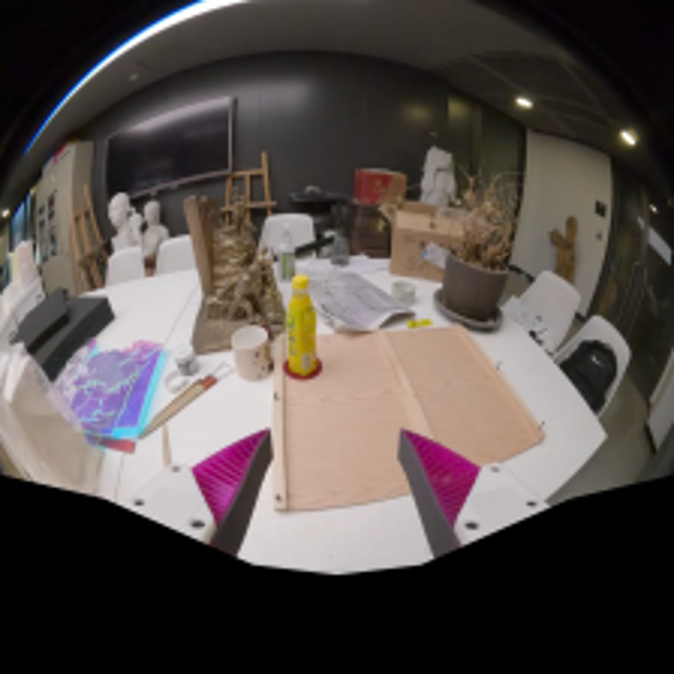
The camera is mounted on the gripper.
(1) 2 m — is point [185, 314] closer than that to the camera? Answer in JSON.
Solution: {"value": true}
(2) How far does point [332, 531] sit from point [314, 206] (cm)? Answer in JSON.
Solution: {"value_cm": 260.7}
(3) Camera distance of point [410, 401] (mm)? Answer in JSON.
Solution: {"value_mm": 524}
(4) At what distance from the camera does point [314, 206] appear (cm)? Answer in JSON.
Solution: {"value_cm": 237.8}
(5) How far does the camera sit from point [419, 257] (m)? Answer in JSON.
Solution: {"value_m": 1.036}
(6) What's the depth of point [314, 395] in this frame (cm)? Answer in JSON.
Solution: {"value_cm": 54.9}
